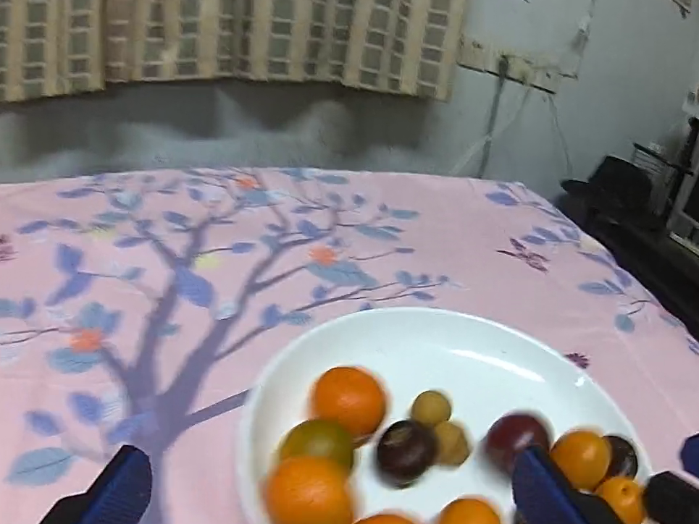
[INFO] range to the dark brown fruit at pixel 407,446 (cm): 22.4
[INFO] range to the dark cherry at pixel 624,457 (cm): 23.0
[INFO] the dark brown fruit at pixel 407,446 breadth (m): 0.035
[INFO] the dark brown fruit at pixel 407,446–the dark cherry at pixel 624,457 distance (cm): 14.8
